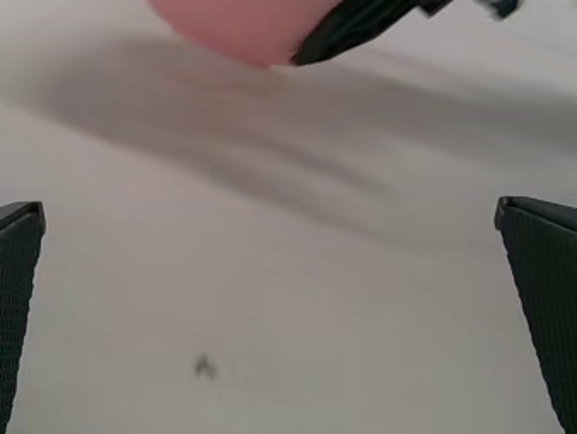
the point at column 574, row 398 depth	8.8 centimeters.
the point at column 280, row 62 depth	39.1 centimeters.
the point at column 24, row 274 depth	8.8 centimeters.
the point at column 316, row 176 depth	33.5 centimeters.
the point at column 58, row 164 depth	31.4 centimeters.
